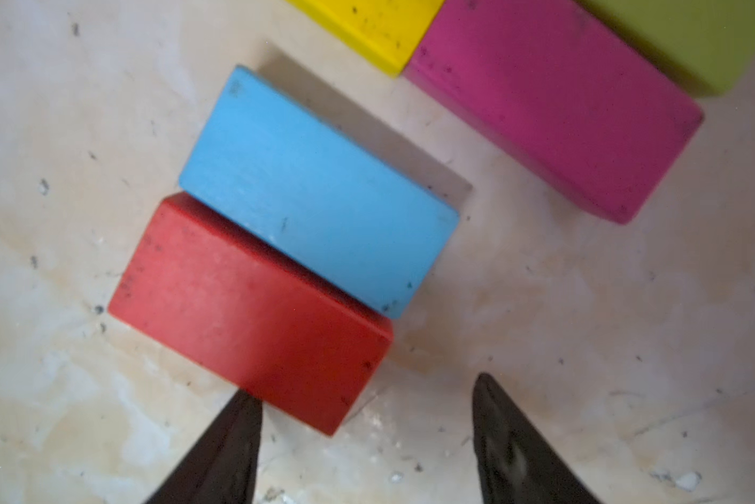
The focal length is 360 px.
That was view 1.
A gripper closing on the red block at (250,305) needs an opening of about 3.0 centimetres.
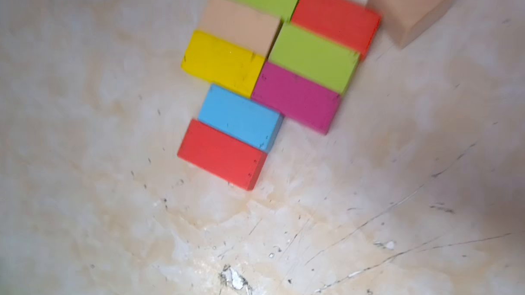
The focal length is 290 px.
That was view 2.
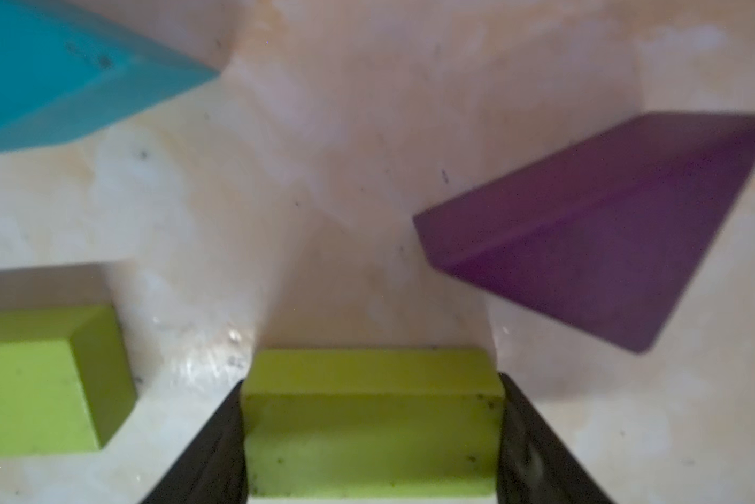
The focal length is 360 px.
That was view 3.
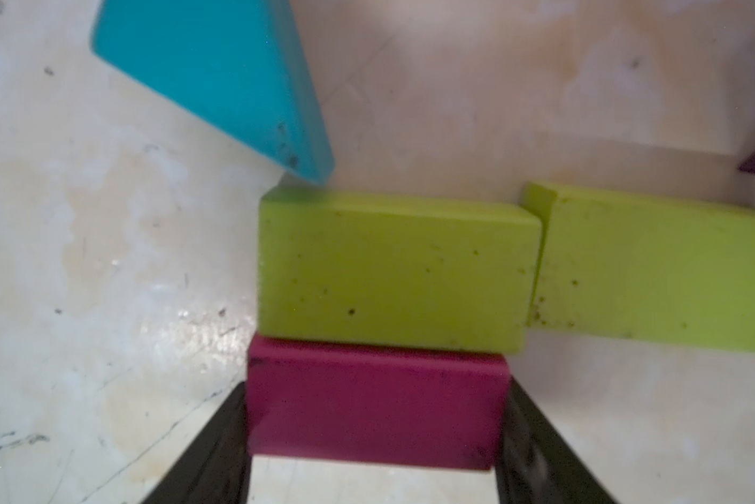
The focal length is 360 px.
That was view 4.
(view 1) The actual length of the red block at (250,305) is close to 5.8 centimetres.
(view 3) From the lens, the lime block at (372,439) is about 8.2 centimetres away.
